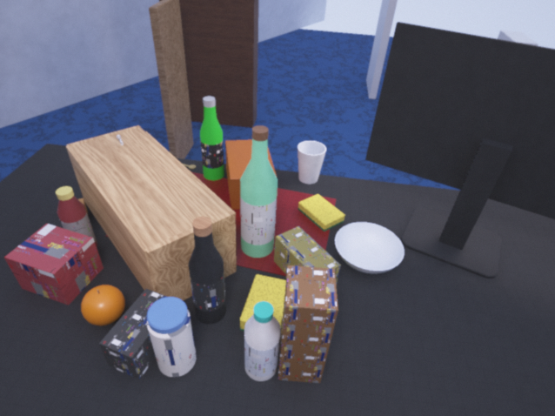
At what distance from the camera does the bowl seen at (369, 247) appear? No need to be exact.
approximately 36 inches
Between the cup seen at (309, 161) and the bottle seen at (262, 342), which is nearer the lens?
the bottle
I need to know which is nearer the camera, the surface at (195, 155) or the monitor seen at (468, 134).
the monitor seen at (468, 134)
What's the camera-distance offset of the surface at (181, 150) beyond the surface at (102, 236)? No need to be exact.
approximately 53 inches
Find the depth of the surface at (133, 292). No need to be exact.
approximately 30 inches
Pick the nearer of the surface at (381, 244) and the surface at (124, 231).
the surface at (124, 231)
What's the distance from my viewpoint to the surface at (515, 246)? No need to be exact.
approximately 37 inches
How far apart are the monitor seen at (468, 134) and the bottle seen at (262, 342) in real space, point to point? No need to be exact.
approximately 23 inches
